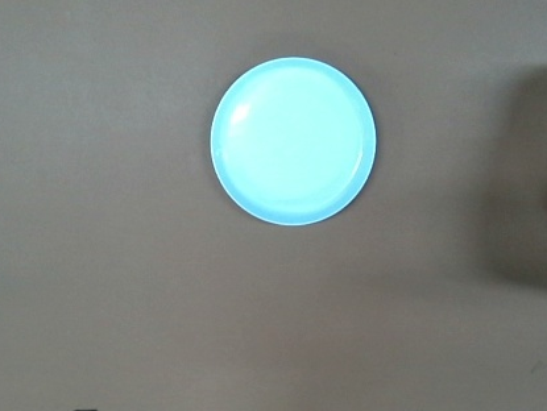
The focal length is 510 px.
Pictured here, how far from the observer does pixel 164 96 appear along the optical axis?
59.9cm

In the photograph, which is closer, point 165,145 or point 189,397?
point 165,145

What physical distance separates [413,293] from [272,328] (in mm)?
179

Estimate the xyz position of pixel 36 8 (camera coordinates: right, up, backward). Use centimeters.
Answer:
(-26.6, 22.0, -59.4)

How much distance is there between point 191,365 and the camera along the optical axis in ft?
2.104

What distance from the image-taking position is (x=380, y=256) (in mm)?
611

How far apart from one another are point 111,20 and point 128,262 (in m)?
0.280

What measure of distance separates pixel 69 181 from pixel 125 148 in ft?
0.266

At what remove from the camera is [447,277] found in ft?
2.005

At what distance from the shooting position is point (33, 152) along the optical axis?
0.615 meters

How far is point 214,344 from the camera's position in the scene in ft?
2.086

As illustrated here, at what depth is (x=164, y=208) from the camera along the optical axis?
616 mm

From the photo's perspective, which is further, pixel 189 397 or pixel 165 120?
pixel 189 397

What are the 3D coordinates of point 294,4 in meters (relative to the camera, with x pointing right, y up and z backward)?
(0.023, 0.220, -0.580)

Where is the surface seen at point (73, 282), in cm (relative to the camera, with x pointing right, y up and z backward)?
(-25.0, -9.7, -63.4)

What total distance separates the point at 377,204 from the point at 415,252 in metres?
0.075

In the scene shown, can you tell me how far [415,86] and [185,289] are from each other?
0.362 m

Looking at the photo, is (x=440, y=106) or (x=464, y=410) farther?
(x=464, y=410)

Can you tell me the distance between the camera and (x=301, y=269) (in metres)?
0.618

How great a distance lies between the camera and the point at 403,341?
62.4cm

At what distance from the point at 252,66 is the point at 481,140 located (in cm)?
27.5
